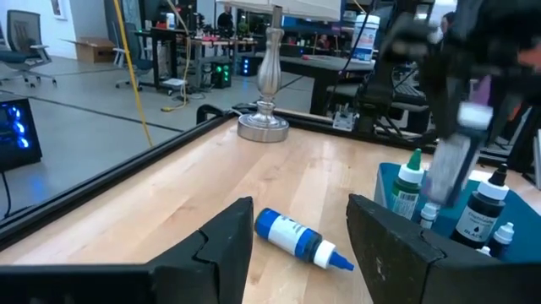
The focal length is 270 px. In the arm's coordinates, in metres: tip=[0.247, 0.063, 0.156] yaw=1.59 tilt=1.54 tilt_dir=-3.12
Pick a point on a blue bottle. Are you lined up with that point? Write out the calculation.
Blue bottle: pixel (297, 238)
Spot straight below the gripper: below the image
Error right in the image: about 0.032 m
Error up in the image: about 0.146 m
Image right, in the arm's axes = (cos(yaw), sin(yaw)) = (cos(1.59), sin(1.59)) = (-0.019, 1.000)
Image up, in the arm's axes = (-sin(yaw), cos(yaw)) = (-1.000, -0.019)
Move = error right * image right + error up * image up = 0.032 * (-0.019, 1.000) + 0.146 * (-1.000, -0.019) = (-0.147, 0.029) m
Goal = tip + move = (0.247, 0.063) + (-0.147, 0.029) = (0.100, 0.092) m
Length of the move = sqrt((-0.147)^2 + 0.029^2) = 0.150 m
Lined up (within 0.02 m)? 0.150 >= 0.02, so no
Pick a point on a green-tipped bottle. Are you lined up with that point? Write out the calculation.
Green-tipped bottle: pixel (409, 182)
Spot straight below the gripper: below the image
Error right in the image: about 0.163 m
Error up in the image: about 0.197 m
Image right, in the arm's axes = (cos(yaw), sin(yaw)) = (cos(1.59), sin(1.59)) = (-0.019, 1.000)
Image up, in the arm's axes = (-sin(yaw), cos(yaw)) = (-1.000, -0.019)
Move = error right * image right + error up * image up = 0.163 * (-0.019, 1.000) + 0.197 * (-1.000, -0.019) = (-0.200, 0.159) m
Goal = tip + move = (0.247, 0.063) + (-0.200, 0.159) = (0.047, 0.222) m
Length of the move = sqrt((-0.200)^2 + 0.159^2) = 0.256 m
Lined up (within 0.02 m)? 0.256 >= 0.02, so no
